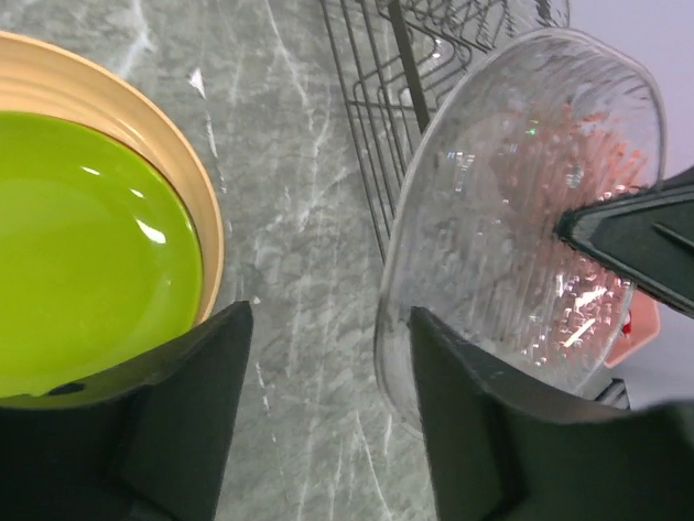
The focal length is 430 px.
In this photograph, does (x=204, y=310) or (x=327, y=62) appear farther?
(x=327, y=62)

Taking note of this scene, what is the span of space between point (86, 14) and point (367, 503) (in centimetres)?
39.7

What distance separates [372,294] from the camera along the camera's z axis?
1.248ft

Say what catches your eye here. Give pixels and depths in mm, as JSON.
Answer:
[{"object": "green plate", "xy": [73, 249], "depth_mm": 226}, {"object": "tan plate", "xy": [161, 139], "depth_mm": 258}]

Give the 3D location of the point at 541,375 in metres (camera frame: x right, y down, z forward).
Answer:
(0.085, 0.050, 0.188)

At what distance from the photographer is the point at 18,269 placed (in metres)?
0.210

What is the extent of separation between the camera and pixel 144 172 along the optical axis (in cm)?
24.2

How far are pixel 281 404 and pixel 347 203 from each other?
17.5 centimetres

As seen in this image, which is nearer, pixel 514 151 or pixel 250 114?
pixel 514 151

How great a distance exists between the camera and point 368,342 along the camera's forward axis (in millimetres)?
369

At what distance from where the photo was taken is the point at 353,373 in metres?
0.353

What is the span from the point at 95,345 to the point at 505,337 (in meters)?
0.204

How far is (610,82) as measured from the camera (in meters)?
0.153

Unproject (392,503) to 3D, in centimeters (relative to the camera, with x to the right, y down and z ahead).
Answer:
(3.8, 20.4, 35.9)

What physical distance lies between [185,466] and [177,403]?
0.015 metres

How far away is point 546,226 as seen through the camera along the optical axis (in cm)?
18.0

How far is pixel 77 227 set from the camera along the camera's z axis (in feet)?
0.749

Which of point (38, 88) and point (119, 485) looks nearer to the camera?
point (119, 485)
